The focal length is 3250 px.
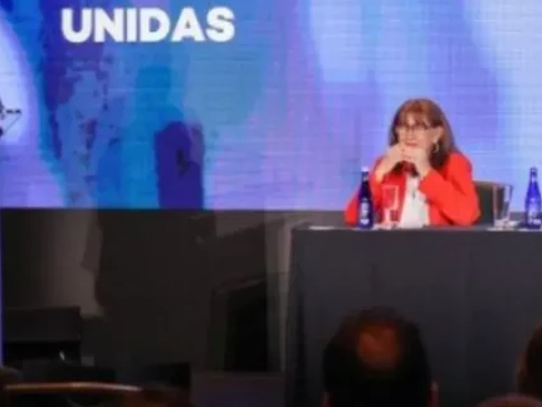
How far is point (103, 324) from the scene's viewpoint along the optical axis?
591 inches

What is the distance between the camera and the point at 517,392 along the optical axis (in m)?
5.91

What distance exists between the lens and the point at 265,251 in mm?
14737

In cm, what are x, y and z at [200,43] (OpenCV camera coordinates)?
(-32, -72, 1462)

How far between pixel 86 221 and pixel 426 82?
69.9 inches

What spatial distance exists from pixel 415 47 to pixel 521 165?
70 cm

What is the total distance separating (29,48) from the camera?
14858 millimetres

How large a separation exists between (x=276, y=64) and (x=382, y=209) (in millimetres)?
3014

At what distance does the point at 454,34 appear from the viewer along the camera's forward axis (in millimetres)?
14288

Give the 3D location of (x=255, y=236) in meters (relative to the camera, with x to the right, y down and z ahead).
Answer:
(-0.07, 0.15, 14.72)

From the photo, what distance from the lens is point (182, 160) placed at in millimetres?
14698

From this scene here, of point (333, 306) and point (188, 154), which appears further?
point (188, 154)

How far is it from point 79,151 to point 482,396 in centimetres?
461

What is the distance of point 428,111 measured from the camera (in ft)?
38.9

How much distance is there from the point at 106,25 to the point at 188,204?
89cm

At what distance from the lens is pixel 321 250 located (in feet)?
35.5

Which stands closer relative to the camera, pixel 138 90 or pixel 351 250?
pixel 351 250

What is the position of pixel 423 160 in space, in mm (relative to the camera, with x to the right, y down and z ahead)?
(550, -155, 11765)

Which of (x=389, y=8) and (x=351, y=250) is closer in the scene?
(x=351, y=250)

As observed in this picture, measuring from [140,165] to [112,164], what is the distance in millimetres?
131

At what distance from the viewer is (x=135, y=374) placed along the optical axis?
1464 cm
